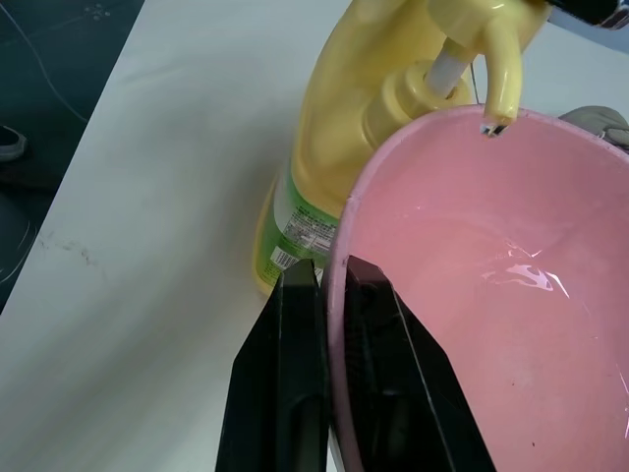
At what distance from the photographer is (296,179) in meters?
0.159

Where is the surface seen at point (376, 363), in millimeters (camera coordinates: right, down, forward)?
(11, 20, 62)

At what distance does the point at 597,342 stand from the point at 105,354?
0.813ft

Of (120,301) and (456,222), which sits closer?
(456,222)

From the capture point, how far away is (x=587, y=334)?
0.467ft

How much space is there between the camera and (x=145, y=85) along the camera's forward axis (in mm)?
324

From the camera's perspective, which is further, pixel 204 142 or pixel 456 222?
pixel 204 142

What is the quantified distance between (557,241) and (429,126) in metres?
0.083

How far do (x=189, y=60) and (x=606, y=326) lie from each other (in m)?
0.361

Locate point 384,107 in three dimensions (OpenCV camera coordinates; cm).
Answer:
(2.3, -3.9, 11.9)

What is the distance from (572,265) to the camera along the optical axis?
14.4 centimetres

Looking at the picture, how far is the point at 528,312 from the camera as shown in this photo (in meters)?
0.143

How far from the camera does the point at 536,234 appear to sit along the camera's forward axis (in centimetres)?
14.4

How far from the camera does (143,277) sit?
258 millimetres

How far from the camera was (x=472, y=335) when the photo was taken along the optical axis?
0.136 metres

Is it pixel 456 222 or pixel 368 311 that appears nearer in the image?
pixel 368 311

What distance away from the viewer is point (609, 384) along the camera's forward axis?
13.6cm

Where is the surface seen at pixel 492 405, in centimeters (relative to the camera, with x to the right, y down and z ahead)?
(6.0, 5.6, 12.7)

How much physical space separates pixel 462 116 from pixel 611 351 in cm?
10.8

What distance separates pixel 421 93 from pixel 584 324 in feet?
0.350

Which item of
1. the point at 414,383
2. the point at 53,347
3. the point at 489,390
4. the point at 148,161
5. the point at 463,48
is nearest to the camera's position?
the point at 414,383

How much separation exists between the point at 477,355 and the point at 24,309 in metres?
0.242

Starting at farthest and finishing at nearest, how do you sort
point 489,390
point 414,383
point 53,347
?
point 53,347 → point 489,390 → point 414,383
